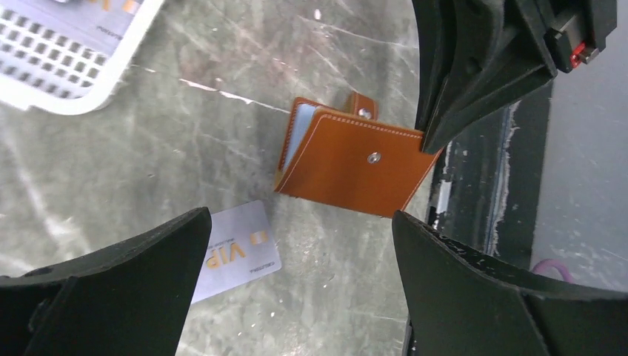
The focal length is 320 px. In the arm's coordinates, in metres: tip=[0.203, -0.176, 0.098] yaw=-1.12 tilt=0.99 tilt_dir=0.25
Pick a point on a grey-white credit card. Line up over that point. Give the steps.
Grey-white credit card: at (243, 254)
Spot straight below the gripper: (268, 212)
Offset right in the picture ≈ -0.018 m
Offset up in the picture ≈ -0.030 m
Picture right, in the arm's axes = (cos(yaw), sin(yaw)) = (cos(-1.12), sin(-1.12)) = (0.436, -0.900)
Picture up, in the arm's axes = (-sin(yaw), cos(yaw)) = (0.900, 0.436)
Move = offset right · picture right + offset up · picture up = -0.018 · (0.436, -0.900) + (-0.030) · (0.900, 0.436) = (-0.035, 0.003) m
Goal = tip + move = (0.203, -0.176) + (-0.035, 0.003) = (0.168, -0.173) m
Length of the move = √((-0.035)² + 0.003²) = 0.035 m
Lined up before moving (within 0.02 m)? 0.035 ≥ 0.02, so no
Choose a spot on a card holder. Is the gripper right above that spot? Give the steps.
Card holder: at (354, 166)
Spot straight below the gripper: (268, 212)
Offset right in the picture ≈ 0.048 m
Offset up in the picture ≈ 0.031 m
Picture right, in the arm's axes = (cos(yaw), sin(yaw)) = (cos(-1.12), sin(-1.12)) = (0.436, -0.900)
Picture up, in the arm's axes = (-sin(yaw), cos(yaw)) = (0.900, 0.436)
Move = offset right · picture right + offset up · picture up = 0.048 · (0.436, -0.900) + 0.031 · (0.900, 0.436) = (0.049, -0.030) m
Goal = tip + move = (0.203, -0.176) + (0.049, -0.030) = (0.252, -0.206) m
Length of the move = √(0.049² + (-0.030)²) = 0.057 m
Lined up (within 0.02 m)? 0.057 ≥ 0.02, so no
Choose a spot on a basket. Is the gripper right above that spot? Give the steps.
Basket: at (59, 78)
Spot straight below the gripper: (268, 212)
Offset right in the picture ≈ -0.133 m
Offset up in the picture ≈ 0.082 m
Picture right, in the arm's axes = (cos(yaw), sin(yaw)) = (cos(-1.12), sin(-1.12)) = (0.436, -0.900)
Picture up, in the arm's axes = (-sin(yaw), cos(yaw)) = (0.900, 0.436)
Move = offset right · picture right + offset up · picture up = -0.133 · (0.436, -0.900) + 0.082 · (0.900, 0.436) = (0.016, 0.155) m
Goal = tip + move = (0.203, -0.176) + (0.016, 0.155) = (0.219, -0.021) m
Length of the move = √(0.016² + 0.155²) = 0.156 m
Lined up (within 0.02 m)? 0.156 ≥ 0.02, so no
